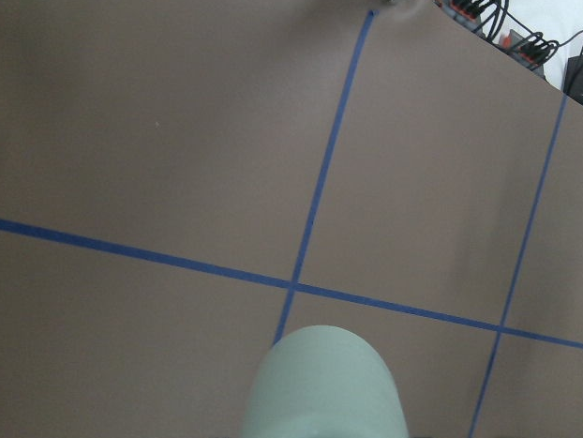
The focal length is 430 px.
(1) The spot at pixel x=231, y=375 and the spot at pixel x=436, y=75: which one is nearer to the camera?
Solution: The spot at pixel x=231, y=375
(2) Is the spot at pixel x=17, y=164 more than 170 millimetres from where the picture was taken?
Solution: Yes
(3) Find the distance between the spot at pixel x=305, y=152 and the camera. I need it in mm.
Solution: 509 millimetres
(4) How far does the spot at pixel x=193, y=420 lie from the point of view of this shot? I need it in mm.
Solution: 480 millimetres
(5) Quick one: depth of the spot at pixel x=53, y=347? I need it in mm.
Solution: 410 millimetres
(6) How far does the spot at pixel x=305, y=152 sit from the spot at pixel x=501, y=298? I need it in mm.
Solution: 419 millimetres
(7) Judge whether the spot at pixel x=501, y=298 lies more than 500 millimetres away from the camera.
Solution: Yes
